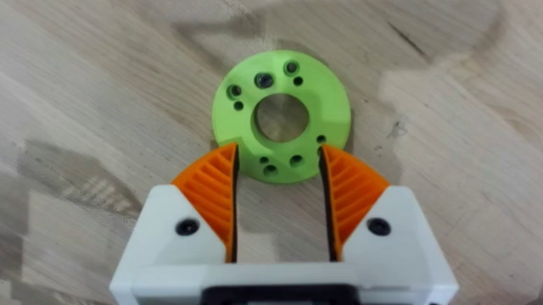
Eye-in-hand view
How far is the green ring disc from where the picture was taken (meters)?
The distance between the lens and the green ring disc is 0.169 m.
